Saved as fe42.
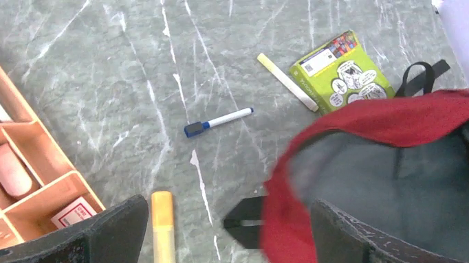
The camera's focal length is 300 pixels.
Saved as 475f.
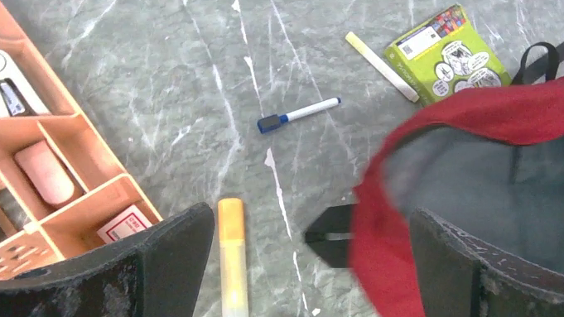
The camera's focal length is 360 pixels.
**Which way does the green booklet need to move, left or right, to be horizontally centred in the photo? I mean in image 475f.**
left

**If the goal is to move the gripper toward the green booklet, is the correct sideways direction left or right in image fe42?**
right

